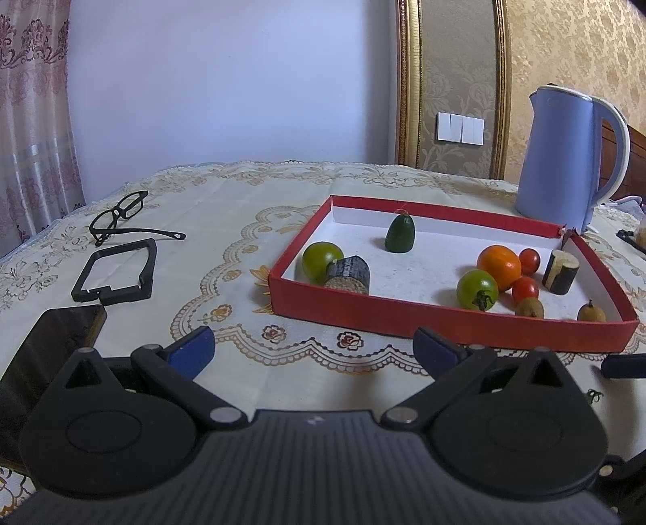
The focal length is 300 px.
the dark green avocado real-world length (inches) = 1.6
nearer of the dark green avocado and the red tray = red tray
